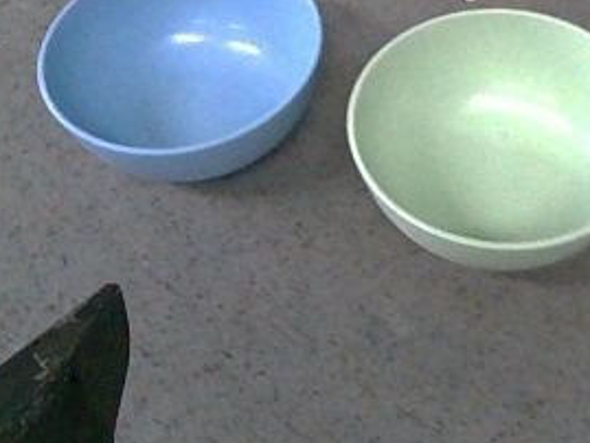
depth at point [279, 158] (millimetres): 443
point [343, 158] distance from lens (millimetres): 438
point [455, 301] distance to camera (millimetres): 385
